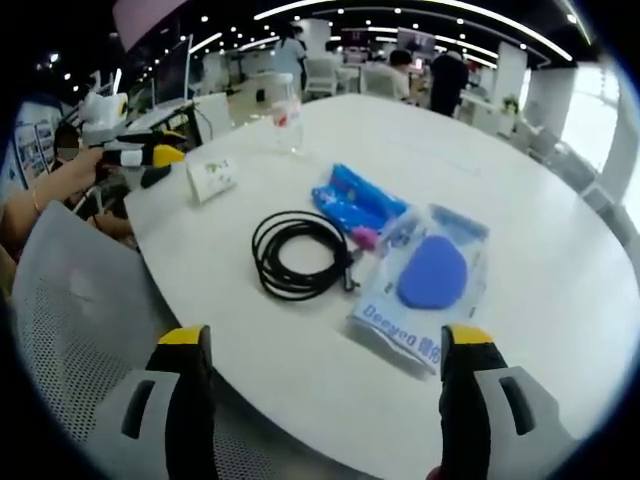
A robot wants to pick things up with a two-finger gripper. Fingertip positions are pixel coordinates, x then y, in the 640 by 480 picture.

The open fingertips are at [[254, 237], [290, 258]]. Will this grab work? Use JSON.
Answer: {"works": true}

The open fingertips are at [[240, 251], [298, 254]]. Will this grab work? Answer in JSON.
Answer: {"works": true}

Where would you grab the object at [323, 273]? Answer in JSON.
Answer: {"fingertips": [[247, 263], [293, 257]]}

